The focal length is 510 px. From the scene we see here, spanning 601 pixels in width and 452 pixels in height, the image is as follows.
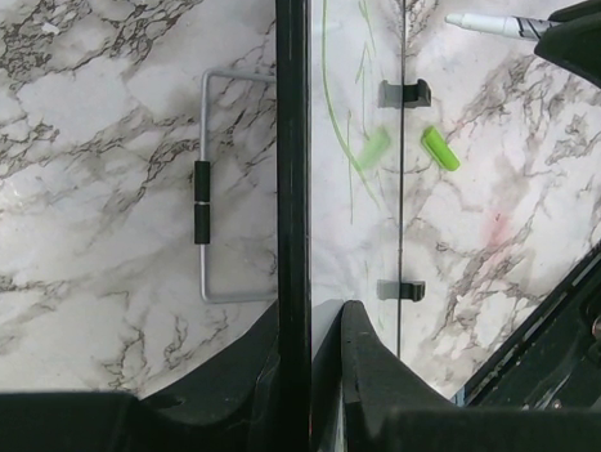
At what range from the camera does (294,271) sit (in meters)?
0.101

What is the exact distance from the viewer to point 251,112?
1.147 ft

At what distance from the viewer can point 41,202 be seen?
0.301 m

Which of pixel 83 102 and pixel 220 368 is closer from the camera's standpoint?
pixel 220 368

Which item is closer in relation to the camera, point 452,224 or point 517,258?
point 452,224

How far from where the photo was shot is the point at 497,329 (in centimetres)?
45.8

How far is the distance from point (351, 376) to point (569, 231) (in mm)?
485

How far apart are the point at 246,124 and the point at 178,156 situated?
2.02 inches

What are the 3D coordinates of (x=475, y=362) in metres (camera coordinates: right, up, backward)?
(0.161, -0.126, -0.449)

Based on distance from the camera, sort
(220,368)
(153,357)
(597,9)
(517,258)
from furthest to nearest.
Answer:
1. (517,258)
2. (153,357)
3. (597,9)
4. (220,368)

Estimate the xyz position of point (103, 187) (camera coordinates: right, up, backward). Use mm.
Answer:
(-118, 23, -314)

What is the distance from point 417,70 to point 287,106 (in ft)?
1.106

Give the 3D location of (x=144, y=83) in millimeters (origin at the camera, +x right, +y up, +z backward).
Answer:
(-95, 88, -321)

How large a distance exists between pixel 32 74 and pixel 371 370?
11.28 inches

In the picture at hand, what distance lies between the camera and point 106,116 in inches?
12.32

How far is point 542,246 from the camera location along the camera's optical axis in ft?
1.564

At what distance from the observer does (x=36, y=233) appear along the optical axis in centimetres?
30.1

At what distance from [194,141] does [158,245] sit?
0.071 meters

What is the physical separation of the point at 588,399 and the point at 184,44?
526 millimetres

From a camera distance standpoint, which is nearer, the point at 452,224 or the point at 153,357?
the point at 153,357

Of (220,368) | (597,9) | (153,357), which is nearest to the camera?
(220,368)

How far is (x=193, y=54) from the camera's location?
1.089 feet

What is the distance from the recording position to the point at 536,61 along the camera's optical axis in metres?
0.458
